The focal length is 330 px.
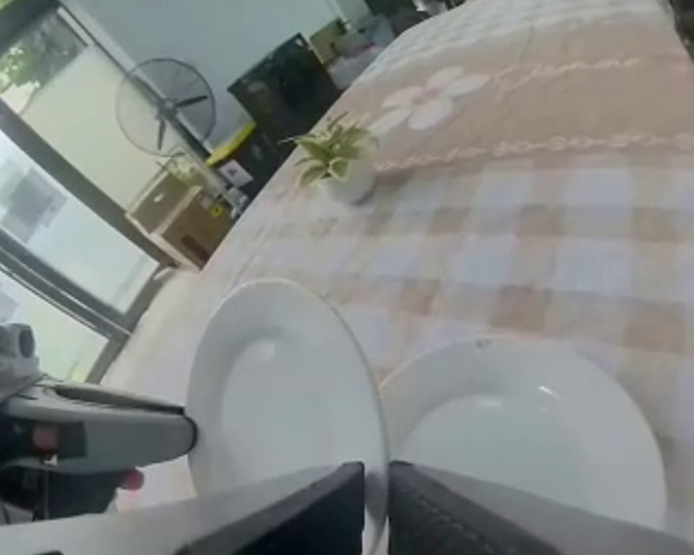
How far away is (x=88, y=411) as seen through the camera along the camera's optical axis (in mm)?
133

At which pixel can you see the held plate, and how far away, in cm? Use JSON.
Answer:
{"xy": [273, 383], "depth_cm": 15.0}

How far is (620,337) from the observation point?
0.130 meters

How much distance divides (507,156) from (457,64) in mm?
295

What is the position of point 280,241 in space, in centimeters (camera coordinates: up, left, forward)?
(4.3, 8.0, 39.2)

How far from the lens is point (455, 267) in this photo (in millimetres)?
219

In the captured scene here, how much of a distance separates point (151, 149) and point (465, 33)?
2.564 metres

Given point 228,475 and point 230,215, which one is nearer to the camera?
point 228,475

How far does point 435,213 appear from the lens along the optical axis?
265 millimetres

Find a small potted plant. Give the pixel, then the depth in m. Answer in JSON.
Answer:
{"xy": [343, 158], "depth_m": 0.289}

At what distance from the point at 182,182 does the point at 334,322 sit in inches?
111.33

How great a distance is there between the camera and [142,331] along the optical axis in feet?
8.140

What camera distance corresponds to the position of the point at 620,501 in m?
0.086

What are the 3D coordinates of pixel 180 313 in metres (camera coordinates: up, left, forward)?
(-0.050, 0.243, 0.452)

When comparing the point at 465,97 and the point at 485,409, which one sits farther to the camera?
the point at 465,97

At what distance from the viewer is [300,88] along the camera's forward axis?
2470 millimetres

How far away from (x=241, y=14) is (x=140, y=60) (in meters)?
1.070

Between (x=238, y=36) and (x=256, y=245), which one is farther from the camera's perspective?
(x=238, y=36)

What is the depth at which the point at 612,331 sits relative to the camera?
0.135 metres
